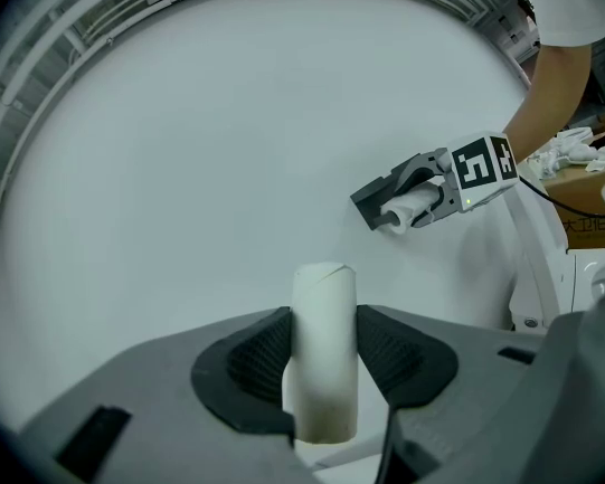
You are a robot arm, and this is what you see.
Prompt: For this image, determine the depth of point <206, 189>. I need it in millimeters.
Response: Roughly 345 millimeters.

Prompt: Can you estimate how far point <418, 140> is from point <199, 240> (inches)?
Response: Roughly 25.8 inches.

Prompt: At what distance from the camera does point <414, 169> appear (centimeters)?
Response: Roughly 23.6 centimeters.

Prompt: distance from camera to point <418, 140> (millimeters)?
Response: Roughly 383 millimeters.

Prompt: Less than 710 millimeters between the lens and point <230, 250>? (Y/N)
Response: Y.

